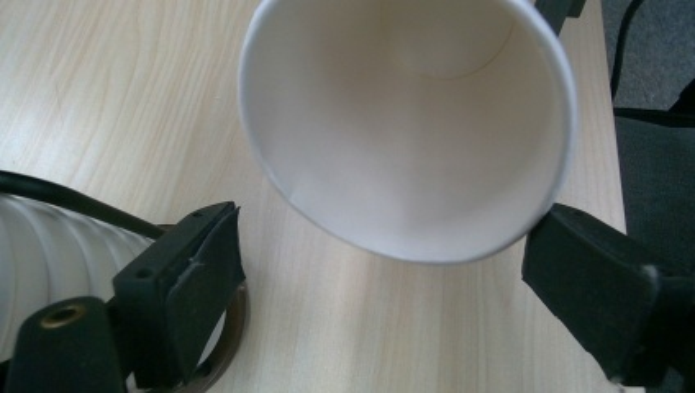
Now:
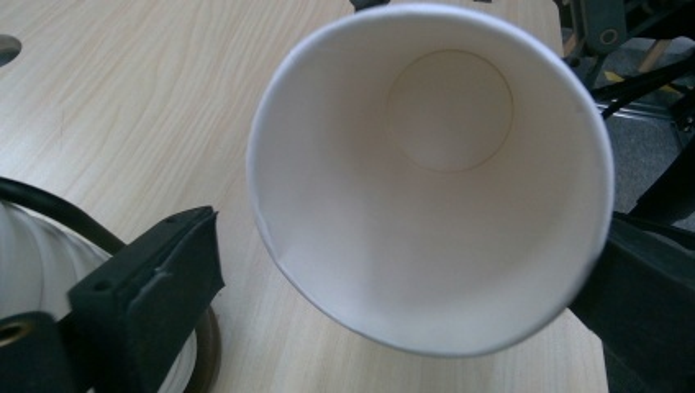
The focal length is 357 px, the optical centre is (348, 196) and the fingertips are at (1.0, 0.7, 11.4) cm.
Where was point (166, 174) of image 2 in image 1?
[168, 134]
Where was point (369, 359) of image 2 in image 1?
[390, 292]
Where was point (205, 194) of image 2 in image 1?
[210, 149]
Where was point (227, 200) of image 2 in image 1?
[231, 152]
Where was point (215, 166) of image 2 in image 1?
[215, 119]
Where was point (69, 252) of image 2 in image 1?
[71, 231]
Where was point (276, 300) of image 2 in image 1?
[294, 246]
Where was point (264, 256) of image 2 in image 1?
[278, 203]
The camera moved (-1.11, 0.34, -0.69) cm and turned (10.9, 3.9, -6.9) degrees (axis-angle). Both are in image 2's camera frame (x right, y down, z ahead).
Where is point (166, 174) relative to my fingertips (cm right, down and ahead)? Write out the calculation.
Same point in image 1: (168, 134)
Lens distortion: small
Without the rotation = (168, 134) rotated by (-10.9, -3.9, 6.9) degrees = (146, 178)
Parallax in x = 146 - 166 = -20 px
Pixels from centre = 146 - 348 = -202 px
Depth = (focal length * move right - pixels from centre * move ahead) / parallax = (357 * (-1.11) - (-202) * (-0.69)) / (-20) = (-396.27 - 139.38) / (-20) = -535.65 / (-20) = 26.8 cm
Right of the camera = (x - centre x) * depth / focal length = (166 - 348) * 26.8 / 357 = -13.7 cm
Down from the camera = (y - centre y) * depth / focal length = (174 - 196) * 26.8 / 357 = -1.7 cm
From the fingertips = (right, down, depth) - fingertips = (-13.7, -1.7, 26.8) - (1.0, 0.7, 11.4) = (-14.7, -2.4, 15.4) cm
Between the fingers? no
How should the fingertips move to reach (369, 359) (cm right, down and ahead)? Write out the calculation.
Same point in image 1: (390, 292)
Lens distortion: small
Without the rotation = (390, 292) rotated by (-10.9, -3.9, 6.9) degrees = (351, 372)
Parallax in x = 351 - 369 = -18 px
Pixels from centre = 351 - 348 = 3 px
Depth = (focal length * move right - pixels from centre * move ahead) / parallax = (357 * (-1.11) - 3 * (-0.69)) / (-18) = (-396.27 - (-2.07)) / (-18) = -394.2 / (-18) = 21.9 cm
Right of the camera = (x - centre x) * depth / focal length = (369 - 348) * 21.9 / 357 = 1.3 cm
Down from the camera = (y - centre y) * depth / focal length = (359 - 196) * 21.9 / 357 = 10.0 cm
From the fingertips = (right, down, depth) - fingertips = (1.3, 10.0, 21.9) - (1.0, 0.7, 11.4) = (0.3, 9.3, 10.5) cm
Between the fingers? no
